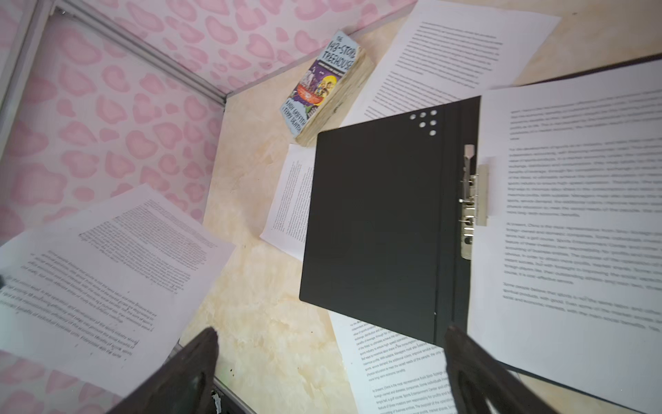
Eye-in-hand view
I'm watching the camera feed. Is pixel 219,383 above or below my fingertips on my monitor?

below

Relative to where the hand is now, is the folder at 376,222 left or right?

right

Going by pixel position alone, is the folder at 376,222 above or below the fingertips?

above

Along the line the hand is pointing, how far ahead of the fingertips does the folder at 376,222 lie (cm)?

25.5 centimeters

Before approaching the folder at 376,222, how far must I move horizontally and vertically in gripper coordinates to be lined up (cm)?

7.9 centimeters right, then 9.6 centimeters down

